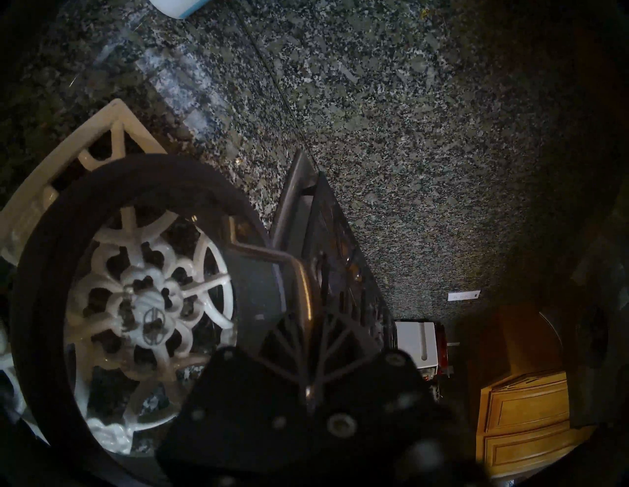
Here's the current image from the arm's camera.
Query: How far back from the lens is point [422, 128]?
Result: 14.2 inches from the camera.
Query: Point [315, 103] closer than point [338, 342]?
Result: no
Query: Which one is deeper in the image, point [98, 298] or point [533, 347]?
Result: It's point [533, 347].
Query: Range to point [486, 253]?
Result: Point [486, 253] sits about 24.1 inches away.
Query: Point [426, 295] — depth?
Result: 34.1 inches, roughly.
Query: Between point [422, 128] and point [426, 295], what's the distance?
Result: Just about 26.7 inches.
